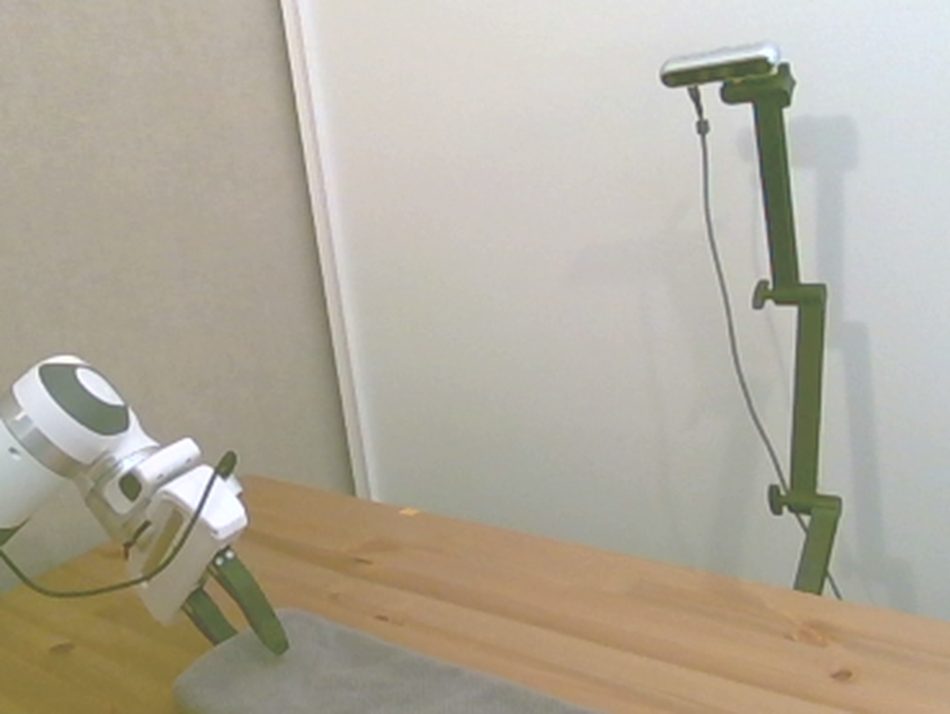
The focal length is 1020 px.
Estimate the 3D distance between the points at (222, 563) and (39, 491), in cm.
16.7
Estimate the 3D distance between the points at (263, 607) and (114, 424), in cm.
20.7
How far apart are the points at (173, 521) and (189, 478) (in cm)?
5.3
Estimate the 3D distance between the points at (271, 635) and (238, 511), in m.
0.113
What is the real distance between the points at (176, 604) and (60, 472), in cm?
18.2
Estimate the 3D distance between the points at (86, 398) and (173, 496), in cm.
11.1
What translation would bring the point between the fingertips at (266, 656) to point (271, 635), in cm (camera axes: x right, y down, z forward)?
0.9, -2.7, -3.2
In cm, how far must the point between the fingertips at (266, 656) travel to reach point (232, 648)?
4.3
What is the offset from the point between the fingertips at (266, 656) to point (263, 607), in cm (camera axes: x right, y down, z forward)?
0.1, -5.0, -2.4
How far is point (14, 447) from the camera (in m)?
0.845
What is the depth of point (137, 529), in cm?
92.9
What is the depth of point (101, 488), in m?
0.923
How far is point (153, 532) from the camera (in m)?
0.935
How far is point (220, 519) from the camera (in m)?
0.864
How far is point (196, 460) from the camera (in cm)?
91.7
